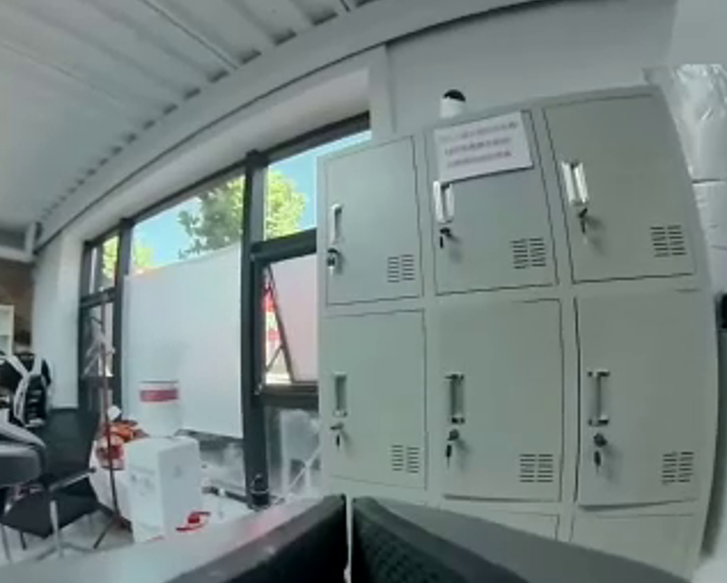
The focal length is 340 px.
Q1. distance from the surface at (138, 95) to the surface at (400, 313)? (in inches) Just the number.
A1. 95

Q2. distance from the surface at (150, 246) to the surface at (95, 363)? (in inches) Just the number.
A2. 60

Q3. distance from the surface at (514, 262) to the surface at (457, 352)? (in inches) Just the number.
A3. 9

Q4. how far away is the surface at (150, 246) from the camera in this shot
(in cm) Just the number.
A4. 286

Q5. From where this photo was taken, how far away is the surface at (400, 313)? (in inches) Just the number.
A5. 33

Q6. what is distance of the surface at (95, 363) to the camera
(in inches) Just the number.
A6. 121

